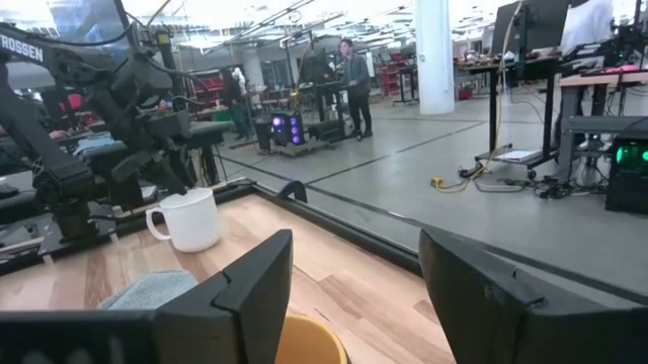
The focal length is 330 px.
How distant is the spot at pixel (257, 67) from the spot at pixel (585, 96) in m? From the spot at pixel (585, 96) to the spot at pixel (257, 67) it is 4.7 m.
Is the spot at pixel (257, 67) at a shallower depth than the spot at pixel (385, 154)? No.
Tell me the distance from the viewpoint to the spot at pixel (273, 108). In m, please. The photo places the spot at pixel (273, 108) at a depth of 5.5 m.
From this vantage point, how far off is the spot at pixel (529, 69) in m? In this image, the depth of the spot at pixel (529, 69) is roughly 2.8 m.
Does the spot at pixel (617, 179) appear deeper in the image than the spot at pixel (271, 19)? No.
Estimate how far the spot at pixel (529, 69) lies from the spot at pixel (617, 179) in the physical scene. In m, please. Between the spot at pixel (617, 179) and the spot at pixel (529, 69), the distance is 1.2 m.
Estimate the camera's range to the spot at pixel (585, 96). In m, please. Seen from the camera, the spot at pixel (585, 96) lies at a depth of 2.5 m.
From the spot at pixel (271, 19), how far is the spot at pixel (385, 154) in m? In the real scene, the spot at pixel (271, 19) and the spot at pixel (385, 154) are separated by 3.2 m, point to point.
